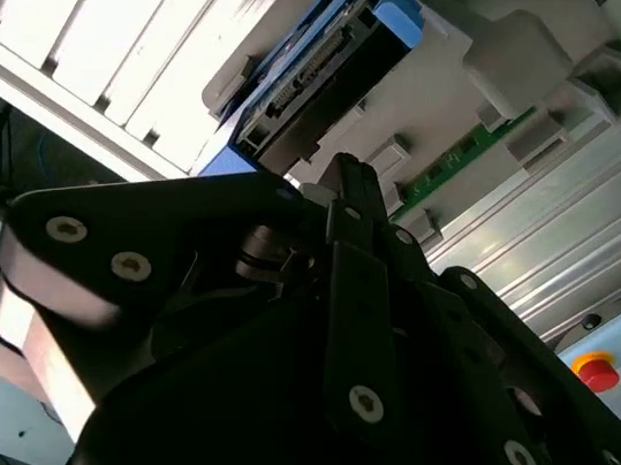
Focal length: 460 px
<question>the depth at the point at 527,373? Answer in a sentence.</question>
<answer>Along the camera's viewing axis, the point at 527,373 is 0.103 m out.</answer>
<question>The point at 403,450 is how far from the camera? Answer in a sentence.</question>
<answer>From the viewpoint of this photo, the point at 403,450 is 0.068 m away.</answer>
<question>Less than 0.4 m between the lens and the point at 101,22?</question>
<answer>Yes</answer>
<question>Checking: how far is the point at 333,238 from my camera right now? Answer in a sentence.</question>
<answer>Judging by eye, the point at 333,238 is 0.108 m from the camera.</answer>
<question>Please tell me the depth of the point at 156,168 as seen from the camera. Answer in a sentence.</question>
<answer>The point at 156,168 appears at a camera distance of 0.345 m.</answer>
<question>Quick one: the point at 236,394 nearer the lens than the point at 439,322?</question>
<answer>Yes</answer>
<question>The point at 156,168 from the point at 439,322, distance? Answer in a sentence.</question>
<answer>The Euclidean distance from the point at 156,168 to the point at 439,322 measures 0.299 m.</answer>
